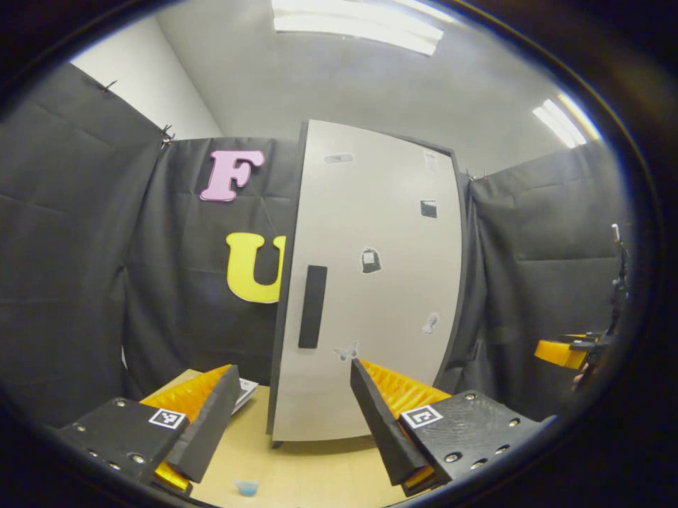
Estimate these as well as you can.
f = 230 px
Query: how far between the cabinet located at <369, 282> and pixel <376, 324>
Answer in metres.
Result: 0.097m.
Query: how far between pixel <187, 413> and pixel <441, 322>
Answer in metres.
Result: 0.506m.
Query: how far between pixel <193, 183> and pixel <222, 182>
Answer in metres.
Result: 0.159m.
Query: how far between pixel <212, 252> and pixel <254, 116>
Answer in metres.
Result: 2.314m.
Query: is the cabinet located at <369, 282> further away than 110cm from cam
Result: No.
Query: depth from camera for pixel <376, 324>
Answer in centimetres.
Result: 43.0cm.
